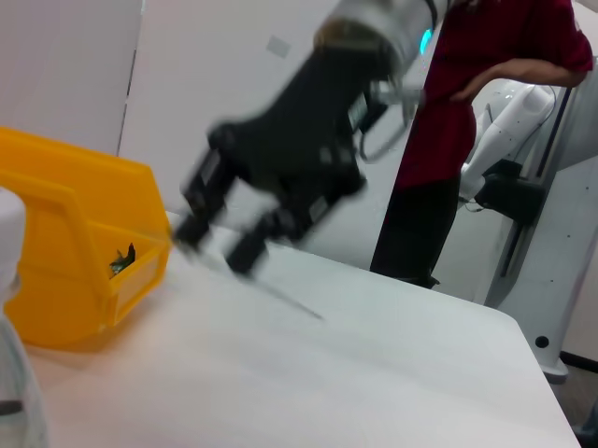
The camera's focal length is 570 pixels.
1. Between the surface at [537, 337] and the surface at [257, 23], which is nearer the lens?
surface at [257, 23]
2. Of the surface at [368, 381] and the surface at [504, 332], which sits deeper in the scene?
surface at [504, 332]
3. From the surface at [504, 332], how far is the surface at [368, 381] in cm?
27.2
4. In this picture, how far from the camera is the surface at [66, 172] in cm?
48.7
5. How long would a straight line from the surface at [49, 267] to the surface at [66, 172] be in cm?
13.7
